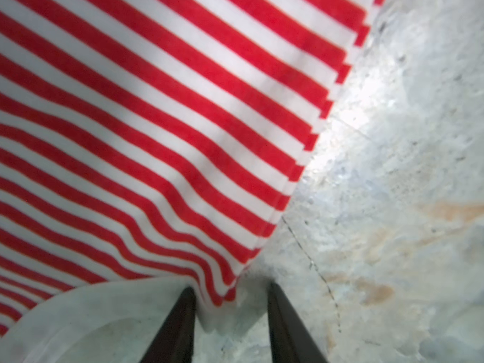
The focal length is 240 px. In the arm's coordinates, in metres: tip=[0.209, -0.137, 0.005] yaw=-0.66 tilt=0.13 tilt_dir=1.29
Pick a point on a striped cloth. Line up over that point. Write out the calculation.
Striped cloth: at (119, 80)
Spot straight below the gripper: (229, 297)
Error right in the image ≈ -0.032 m
Error up in the image ≈ 0.077 m
Image right, in the arm's axes = (cos(yaw), sin(yaw)) = (cos(-0.66), sin(-0.66)) = (0.790, -0.613)
Image up, in the arm's axes = (-sin(yaw), cos(yaw)) = (0.613, 0.790)
Move = error right × image right + error up × image up = -0.032 × (0.790, -0.613) + 0.077 × (0.613, 0.790) = (0.022, 0.080) m
Goal = tip + move = (0.209, -0.137) + (0.022, 0.080) = (0.231, -0.057) m
Length of the move = √(0.022² + 0.080²) = 0.083 m
Lined up before the move (within 0.02 m)? 0.083 ≥ 0.02, so no
